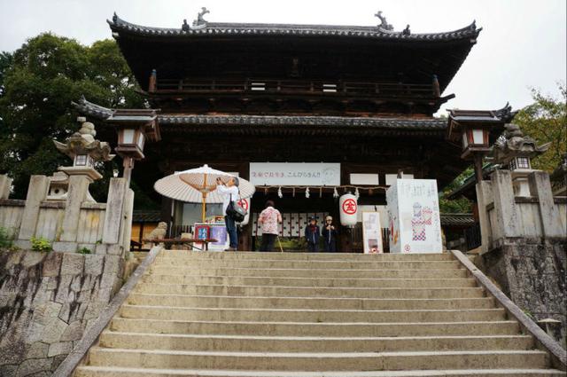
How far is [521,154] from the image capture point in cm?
904

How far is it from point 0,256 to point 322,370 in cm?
596

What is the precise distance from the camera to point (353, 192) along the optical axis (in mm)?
13273

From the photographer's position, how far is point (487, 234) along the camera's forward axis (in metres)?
8.14

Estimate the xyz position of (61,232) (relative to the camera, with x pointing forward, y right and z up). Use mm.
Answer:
(7414, -4177, -834)

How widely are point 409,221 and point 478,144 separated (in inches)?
96.8

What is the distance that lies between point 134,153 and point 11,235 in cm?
273

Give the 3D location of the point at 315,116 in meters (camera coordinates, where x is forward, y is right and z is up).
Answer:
(13.37, 1.10, 2.44)

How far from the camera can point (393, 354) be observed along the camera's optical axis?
5176 millimetres

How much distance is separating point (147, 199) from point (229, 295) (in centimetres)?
2017

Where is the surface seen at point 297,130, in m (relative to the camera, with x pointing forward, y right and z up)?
(12.41, 0.43, 1.81)

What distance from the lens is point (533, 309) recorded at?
22.3 feet

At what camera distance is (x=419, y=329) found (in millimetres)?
5820

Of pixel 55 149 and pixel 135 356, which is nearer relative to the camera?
pixel 135 356

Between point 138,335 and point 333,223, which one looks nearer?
point 138,335

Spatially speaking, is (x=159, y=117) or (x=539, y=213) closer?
(x=539, y=213)

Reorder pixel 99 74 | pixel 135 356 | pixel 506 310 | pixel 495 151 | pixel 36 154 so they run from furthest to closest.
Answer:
pixel 99 74 > pixel 36 154 > pixel 495 151 > pixel 506 310 > pixel 135 356

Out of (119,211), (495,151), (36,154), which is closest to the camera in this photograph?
(119,211)

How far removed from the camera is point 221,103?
14586 millimetres

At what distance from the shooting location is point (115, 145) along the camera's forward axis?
13.4 metres

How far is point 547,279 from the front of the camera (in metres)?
7.08

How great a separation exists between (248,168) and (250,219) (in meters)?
1.76

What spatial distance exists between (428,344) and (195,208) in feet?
31.6
